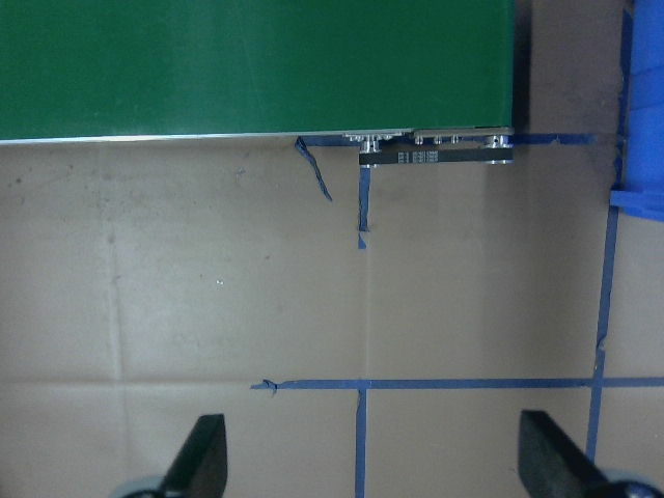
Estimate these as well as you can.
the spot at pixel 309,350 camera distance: 484 millimetres.
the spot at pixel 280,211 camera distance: 462 millimetres.
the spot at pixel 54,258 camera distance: 470 millimetres.
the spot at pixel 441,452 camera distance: 500 millimetres.
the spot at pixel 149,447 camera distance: 502 millimetres.
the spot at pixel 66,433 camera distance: 500 millimetres.
